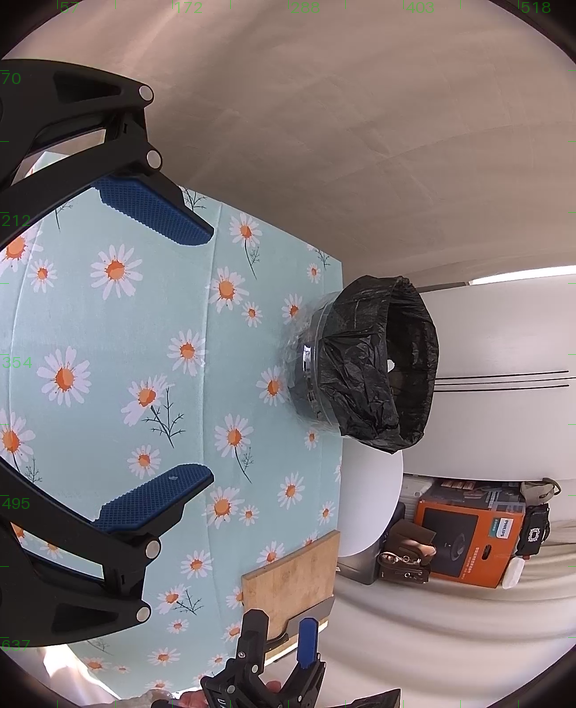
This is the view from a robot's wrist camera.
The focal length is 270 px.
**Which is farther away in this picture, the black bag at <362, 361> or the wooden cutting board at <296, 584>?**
the wooden cutting board

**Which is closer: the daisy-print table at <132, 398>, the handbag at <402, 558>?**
the daisy-print table

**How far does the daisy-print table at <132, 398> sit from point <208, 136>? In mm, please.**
approximately 498mm

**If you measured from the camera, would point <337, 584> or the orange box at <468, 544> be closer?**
the orange box at <468, 544>

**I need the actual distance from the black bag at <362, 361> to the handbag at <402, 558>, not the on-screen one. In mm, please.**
approximately 1058mm

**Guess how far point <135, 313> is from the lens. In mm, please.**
approximately 274mm

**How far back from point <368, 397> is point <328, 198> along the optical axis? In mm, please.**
approximately 357mm

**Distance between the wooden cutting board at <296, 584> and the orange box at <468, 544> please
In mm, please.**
approximately 941mm

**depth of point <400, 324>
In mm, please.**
approximately 459mm

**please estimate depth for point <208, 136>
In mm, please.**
approximately 395mm

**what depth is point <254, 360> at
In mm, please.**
approximately 392mm

